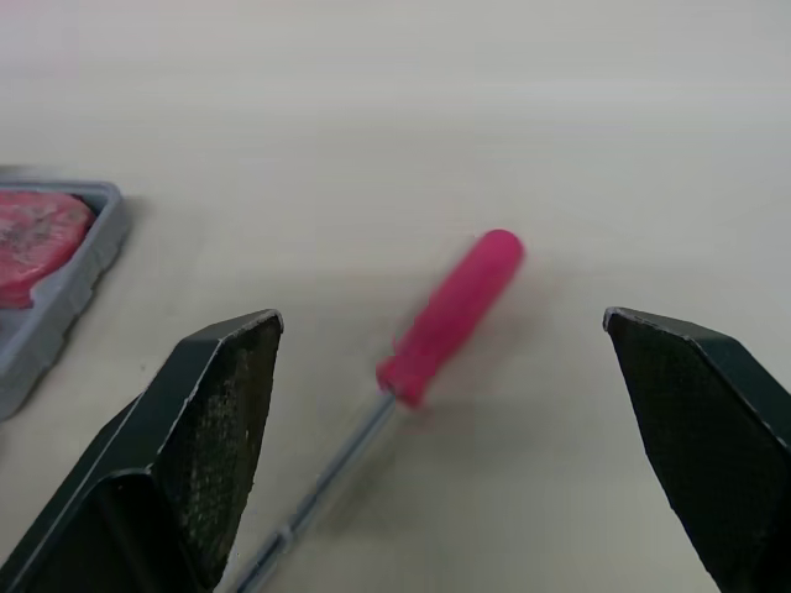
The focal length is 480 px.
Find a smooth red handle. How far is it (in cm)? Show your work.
Location: (462, 299)
Edge pixels: (430, 297), (473, 329)
Size in the image = sqrt((473 - 430)**2 + (329 - 297)**2) = 54 px
Actual size ~ 2.0 cm
Distance = focal length * actual size / size in the image = 480 * 2.0 / 54 = 17.8 cm
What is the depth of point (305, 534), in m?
0.14
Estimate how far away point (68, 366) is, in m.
0.18
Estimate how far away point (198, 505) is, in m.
0.06
